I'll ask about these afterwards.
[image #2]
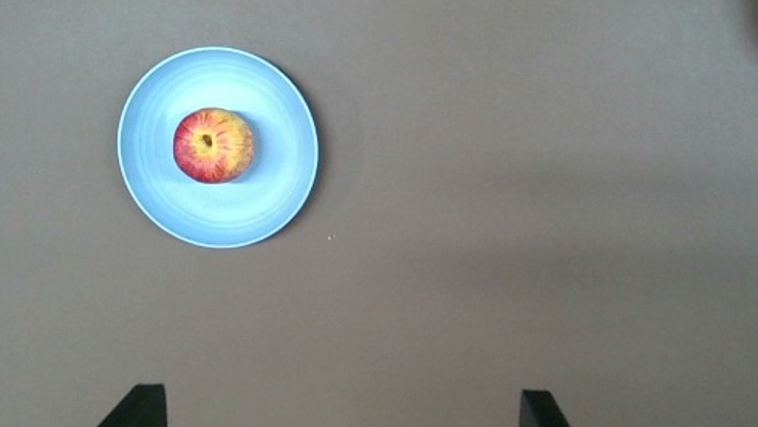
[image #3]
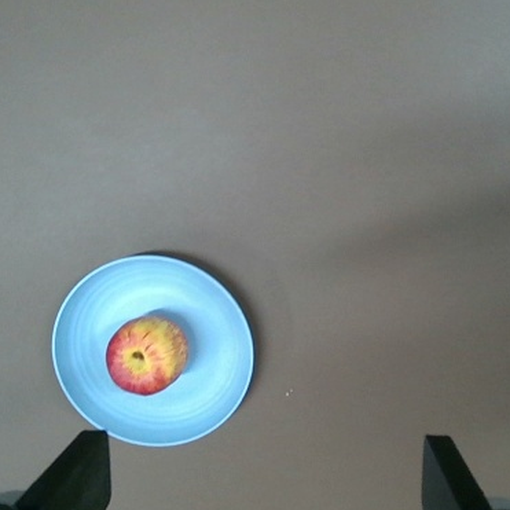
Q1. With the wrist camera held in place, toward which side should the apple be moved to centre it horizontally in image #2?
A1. right

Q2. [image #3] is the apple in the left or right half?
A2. left

